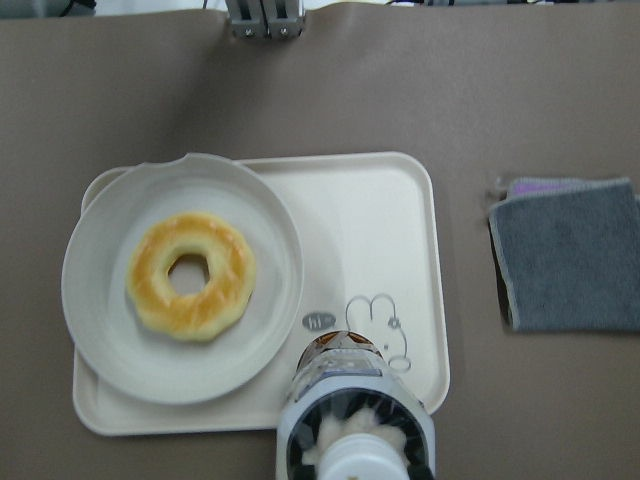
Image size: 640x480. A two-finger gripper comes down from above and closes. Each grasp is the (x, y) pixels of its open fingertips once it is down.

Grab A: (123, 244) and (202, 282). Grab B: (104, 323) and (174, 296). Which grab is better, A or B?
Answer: A

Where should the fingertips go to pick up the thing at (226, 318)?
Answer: [[199, 271], [222, 207]]

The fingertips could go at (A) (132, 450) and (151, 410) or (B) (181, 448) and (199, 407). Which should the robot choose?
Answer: A

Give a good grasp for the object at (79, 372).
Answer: [[102, 449], [116, 406]]

